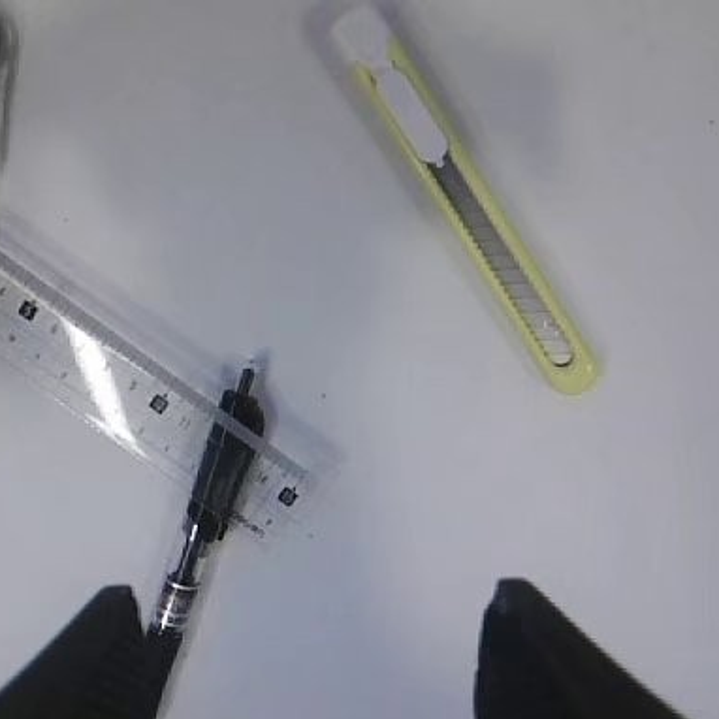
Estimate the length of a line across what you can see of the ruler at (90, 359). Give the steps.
Physical size ~ 3.5 cm
Opposite edges: (60, 401), (124, 313)
Size in pixels = sqrt((124 - 60)**2 + (401 - 313)**2) = 109 px
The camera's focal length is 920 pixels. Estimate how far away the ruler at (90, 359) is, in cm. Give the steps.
Distance = focal length * physical size / size in pixels = 920 * 3.5 / 109 = 29.5 cm
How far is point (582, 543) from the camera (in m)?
0.291
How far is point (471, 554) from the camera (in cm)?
29.7
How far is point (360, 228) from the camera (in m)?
0.280
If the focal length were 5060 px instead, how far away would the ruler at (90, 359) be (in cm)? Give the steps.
Distance = focal length * physical size / size in pixels = 5060 * 3.5 / 109 = 162.5 cm
